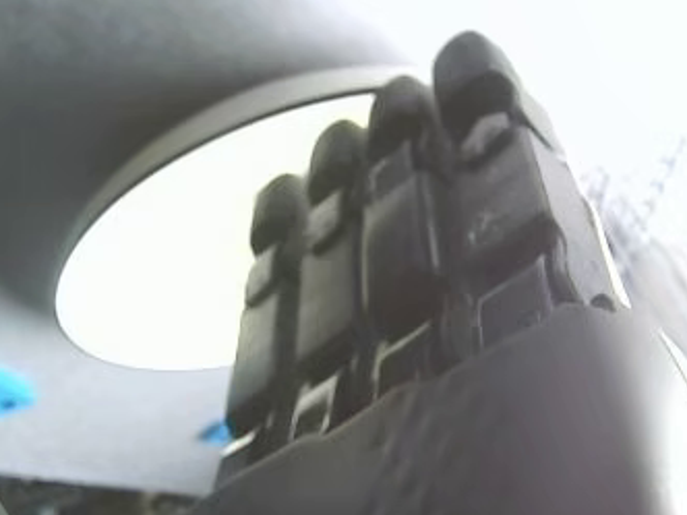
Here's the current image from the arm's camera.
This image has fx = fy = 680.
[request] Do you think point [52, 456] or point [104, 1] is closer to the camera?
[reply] Point [104, 1]
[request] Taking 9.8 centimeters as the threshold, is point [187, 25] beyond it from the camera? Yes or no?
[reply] Yes
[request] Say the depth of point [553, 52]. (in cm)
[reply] 26.9 centimeters
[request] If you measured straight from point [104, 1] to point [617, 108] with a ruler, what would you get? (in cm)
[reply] 24.4 centimeters
